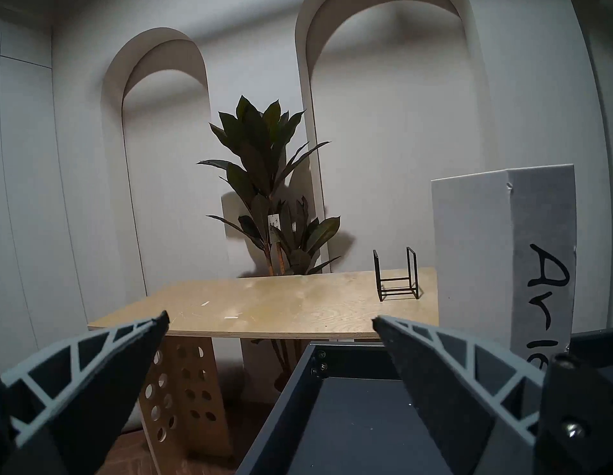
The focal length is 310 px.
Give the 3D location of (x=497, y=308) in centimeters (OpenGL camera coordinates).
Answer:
(11.7, -4.3, -18.7)

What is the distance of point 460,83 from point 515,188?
156.1cm

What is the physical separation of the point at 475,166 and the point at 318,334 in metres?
1.16

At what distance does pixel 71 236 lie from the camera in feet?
6.21

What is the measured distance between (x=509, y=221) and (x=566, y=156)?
4.730 feet

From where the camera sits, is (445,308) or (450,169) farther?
(450,169)

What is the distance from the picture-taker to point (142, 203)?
1.95 metres

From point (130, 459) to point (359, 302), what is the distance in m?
1.31

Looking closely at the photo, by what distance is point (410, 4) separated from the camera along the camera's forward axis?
140.7cm

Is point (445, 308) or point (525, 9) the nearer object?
point (445, 308)

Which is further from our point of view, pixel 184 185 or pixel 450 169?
pixel 184 185

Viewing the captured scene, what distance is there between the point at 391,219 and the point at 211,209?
101.8 centimetres

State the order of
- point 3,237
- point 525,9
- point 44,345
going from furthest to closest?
1. point 44,345
2. point 3,237
3. point 525,9

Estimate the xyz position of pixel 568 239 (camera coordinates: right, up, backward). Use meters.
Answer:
(0.144, -0.001, -0.158)

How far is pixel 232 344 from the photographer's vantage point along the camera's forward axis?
1.72 metres

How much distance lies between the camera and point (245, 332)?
852mm

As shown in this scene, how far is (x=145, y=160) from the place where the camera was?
189.7cm

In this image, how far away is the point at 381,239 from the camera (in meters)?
1.61

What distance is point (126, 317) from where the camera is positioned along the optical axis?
1034 millimetres

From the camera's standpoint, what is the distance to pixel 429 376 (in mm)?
90

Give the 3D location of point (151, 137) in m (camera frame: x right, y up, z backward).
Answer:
(-0.983, 0.641, -1.862)

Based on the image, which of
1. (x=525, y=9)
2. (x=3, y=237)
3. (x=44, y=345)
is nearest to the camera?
(x=525, y=9)

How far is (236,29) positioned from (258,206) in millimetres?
946
